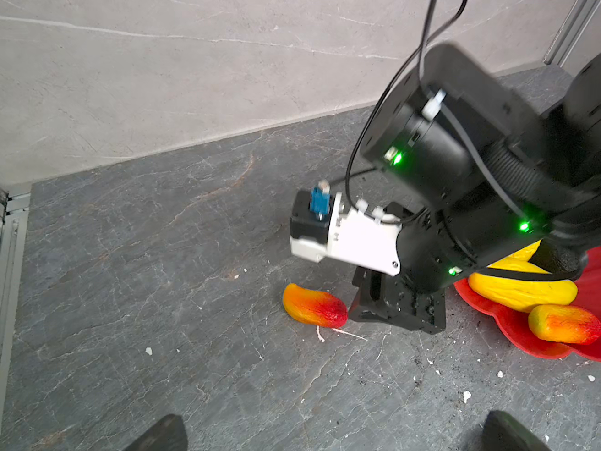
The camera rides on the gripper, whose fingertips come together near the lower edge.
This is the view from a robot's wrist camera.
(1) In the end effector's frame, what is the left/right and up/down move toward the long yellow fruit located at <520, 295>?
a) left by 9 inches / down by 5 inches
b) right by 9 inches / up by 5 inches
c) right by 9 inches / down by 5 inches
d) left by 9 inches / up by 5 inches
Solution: c
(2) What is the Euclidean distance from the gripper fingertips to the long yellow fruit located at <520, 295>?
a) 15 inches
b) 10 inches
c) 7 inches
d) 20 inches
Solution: a
